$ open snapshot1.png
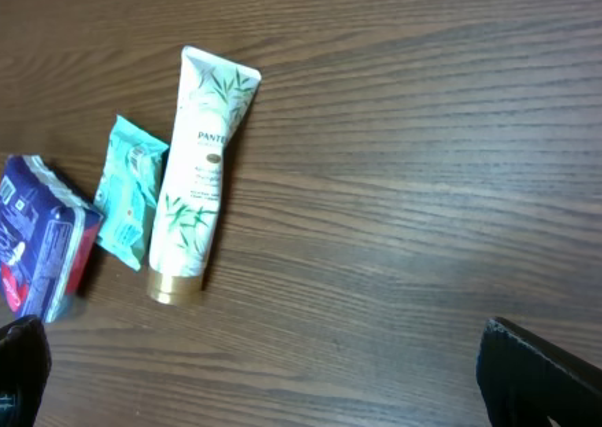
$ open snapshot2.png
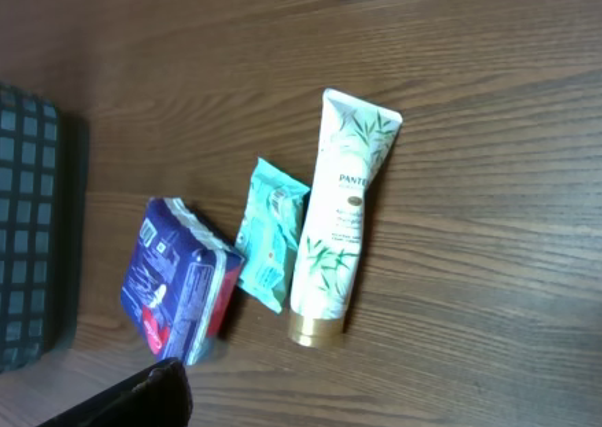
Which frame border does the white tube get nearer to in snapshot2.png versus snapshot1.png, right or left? Right
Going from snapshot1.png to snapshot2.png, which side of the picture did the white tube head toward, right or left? Right
